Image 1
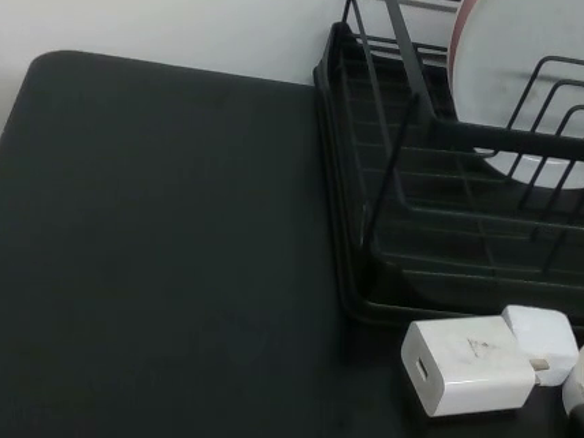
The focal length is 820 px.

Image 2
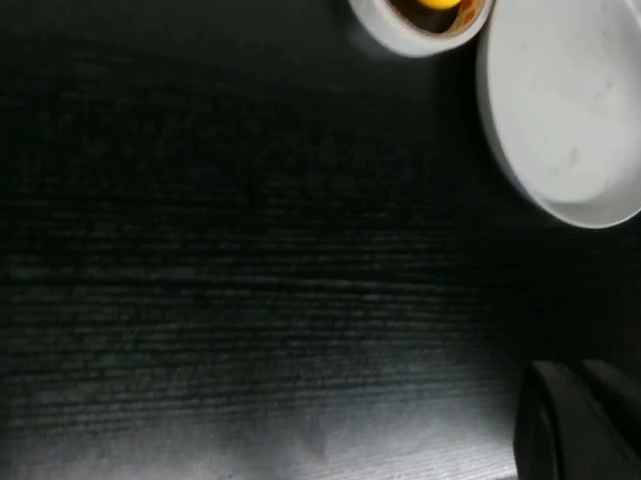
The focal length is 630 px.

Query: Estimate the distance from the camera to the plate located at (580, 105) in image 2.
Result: ~45.7cm.
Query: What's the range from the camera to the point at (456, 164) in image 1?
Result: ~64.3cm.
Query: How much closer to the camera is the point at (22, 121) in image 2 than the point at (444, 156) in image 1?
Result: 37.4cm.
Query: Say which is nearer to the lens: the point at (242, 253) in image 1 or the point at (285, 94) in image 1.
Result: The point at (242, 253) in image 1.
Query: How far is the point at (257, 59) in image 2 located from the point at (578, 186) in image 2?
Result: ~25.0cm.
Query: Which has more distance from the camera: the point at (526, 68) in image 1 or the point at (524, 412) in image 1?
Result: The point at (526, 68) in image 1.
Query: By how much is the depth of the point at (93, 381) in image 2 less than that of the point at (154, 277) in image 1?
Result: 20.4cm.
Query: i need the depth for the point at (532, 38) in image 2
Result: ~43.6cm.
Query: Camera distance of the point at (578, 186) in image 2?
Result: ~45.2cm.
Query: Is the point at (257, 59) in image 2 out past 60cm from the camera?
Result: No.
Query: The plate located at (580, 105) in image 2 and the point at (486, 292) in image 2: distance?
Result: ~15.9cm.
